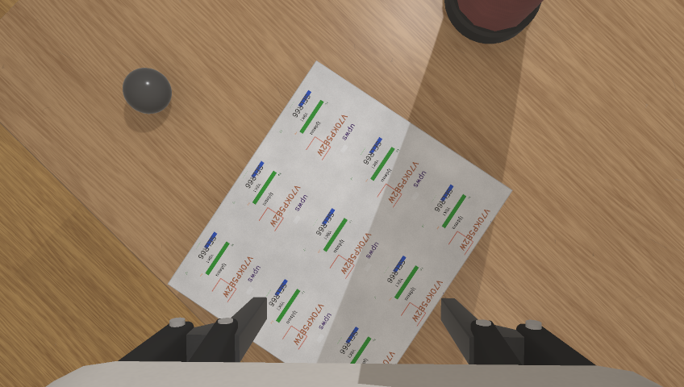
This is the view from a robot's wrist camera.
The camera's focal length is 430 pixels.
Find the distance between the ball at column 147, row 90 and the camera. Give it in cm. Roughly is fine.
39
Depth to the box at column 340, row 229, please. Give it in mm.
370
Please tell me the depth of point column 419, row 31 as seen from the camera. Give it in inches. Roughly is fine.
17
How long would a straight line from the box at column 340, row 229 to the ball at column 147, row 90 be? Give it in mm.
216
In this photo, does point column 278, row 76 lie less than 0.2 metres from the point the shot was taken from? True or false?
False
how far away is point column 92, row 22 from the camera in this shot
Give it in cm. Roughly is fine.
43
